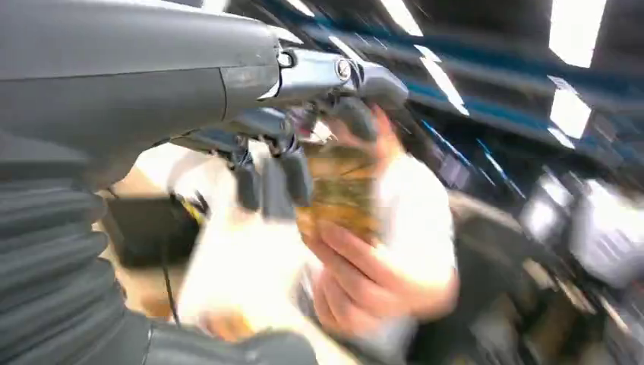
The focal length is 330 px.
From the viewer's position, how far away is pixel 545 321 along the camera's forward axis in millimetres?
1537

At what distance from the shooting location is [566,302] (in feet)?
4.98

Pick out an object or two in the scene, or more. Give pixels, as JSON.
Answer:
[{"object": "card", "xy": [339, 190]}]
